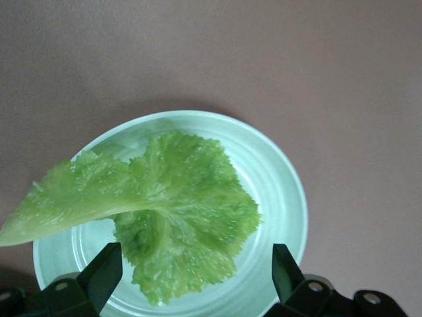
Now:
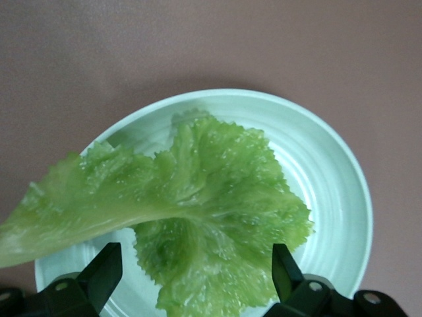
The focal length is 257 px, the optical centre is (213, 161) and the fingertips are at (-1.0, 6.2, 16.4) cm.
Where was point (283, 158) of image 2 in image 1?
[236, 163]
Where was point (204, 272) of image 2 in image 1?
[169, 253]
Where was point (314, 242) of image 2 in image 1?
[264, 230]
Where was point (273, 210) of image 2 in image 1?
[227, 204]
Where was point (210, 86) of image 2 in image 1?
[176, 107]
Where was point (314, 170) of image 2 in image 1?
[262, 172]
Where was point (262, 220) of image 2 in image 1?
[217, 212]
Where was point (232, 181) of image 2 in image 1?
[194, 181]
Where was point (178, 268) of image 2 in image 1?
[149, 251]
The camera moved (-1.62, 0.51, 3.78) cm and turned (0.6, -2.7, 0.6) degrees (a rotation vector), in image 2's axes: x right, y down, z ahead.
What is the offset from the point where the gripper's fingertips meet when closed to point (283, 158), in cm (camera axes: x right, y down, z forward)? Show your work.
In image 1: (236, 163)
Lens distortion: small
Without the rotation = (236, 163) rotated by (-0.6, 2.7, -0.6) degrees = (248, 165)
Parallax in x = 248 − 283 = -35 px
Pixels from centre = 248 − 213 = 35 px
Depth = (focal length × move right − pixels from centre × move ahead) / parallax = (257 × (-1.62) − 35 × 3.78) / (-35) = (-416.34 − 132.3) / (-35) = -548.64 / (-35) = 15.7 cm
Right of the camera = (x − centre x) × depth / focal length = (283 − 213) × 15.7 / 257 = 4.3 cm
Down from the camera = (y − centre y) × depth / focal length = (158 − 161) × 15.7 / 257 = -0.2 cm
Offset = (right, down, depth) − fingertips = (4.3, -0.2, 15.7) − (-1.0, 6.2, 16.4) = (5.3, -6.4, -0.7) cm
Between the fingers? no
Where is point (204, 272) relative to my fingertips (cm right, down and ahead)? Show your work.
In image 1: (169, 253)
Lens distortion: small
Without the rotation = (169, 253) rotated by (-0.6, 2.7, -0.6) degrees = (182, 256)
Parallax in x = 182 − 204 = -22 px
Pixels from centre = 182 − 213 = -31 px
Depth = (focal length × move right − pixels from centre × move ahead) / parallax = (257 × (-1.62) − (-31) × 3.78) / (-22) = (-416.34 − (-117.18)) / (-22) = -299.16 / (-22) = 13.6 cm
Right of the camera = (x − centre x) × depth / focal length = (204 − 213) × 13.6 / 257 = -0.5 cm
Down from the camera = (y − centre y) × depth / focal length = (272 − 161) × 13.6 / 257 = 5.9 cm
Offset = (right, down, depth) − fingertips = (-0.5, 5.9, 13.6) − (-1.0, 6.2, 16.4) = (0.5, -0.3, -2.8) cm
Between the fingers? maybe
